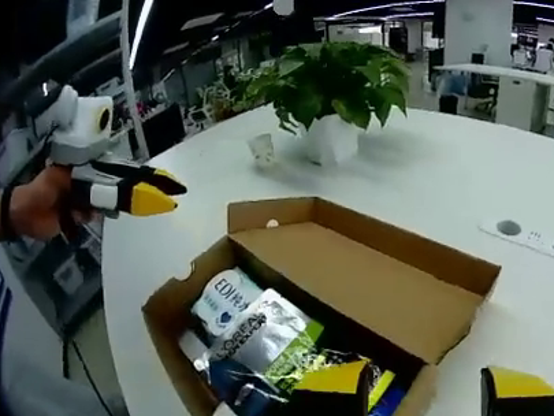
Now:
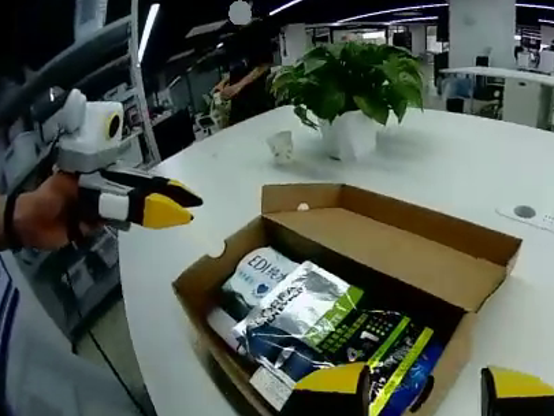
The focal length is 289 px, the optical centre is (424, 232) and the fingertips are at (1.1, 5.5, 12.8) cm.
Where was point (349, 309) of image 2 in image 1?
[308, 347]
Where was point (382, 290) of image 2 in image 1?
[339, 330]
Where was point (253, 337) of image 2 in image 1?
[214, 370]
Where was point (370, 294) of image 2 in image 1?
[328, 332]
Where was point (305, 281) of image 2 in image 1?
[267, 312]
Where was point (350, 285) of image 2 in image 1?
[311, 319]
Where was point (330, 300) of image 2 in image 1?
[290, 334]
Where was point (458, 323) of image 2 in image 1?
[420, 370]
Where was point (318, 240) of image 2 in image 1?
[279, 269]
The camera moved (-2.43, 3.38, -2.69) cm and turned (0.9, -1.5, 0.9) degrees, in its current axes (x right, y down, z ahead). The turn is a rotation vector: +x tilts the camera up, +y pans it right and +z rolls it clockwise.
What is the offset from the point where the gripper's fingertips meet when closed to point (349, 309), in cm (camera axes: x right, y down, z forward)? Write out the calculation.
In image 1: (308, 347)
Lens distortion: too large to triangulate
Estimated depth ~ 25.0 cm
Right of the camera ~ -6.8 cm
Down from the camera ~ 7.1 cm
Offset = (right, down, depth) - fingertips = (-6.8, 7.1, 25.0) - (1.1, 5.5, 12.8) = (-7.9, 1.6, 12.2) cm
Would closing now pinch that exact spot? no
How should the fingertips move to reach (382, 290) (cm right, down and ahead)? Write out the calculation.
In image 1: (339, 330)
Lens distortion: too large to triangulate
Estimated depth ~ 25.6 cm
Right of the camera ~ -3.8 cm
Down from the camera ~ 5.3 cm
Offset = (right, down, depth) - fingertips = (-3.8, 5.3, 25.6) - (1.1, 5.5, 12.8) = (-4.9, -0.2, 12.8) cm
Would closing now pinch that exact spot? no
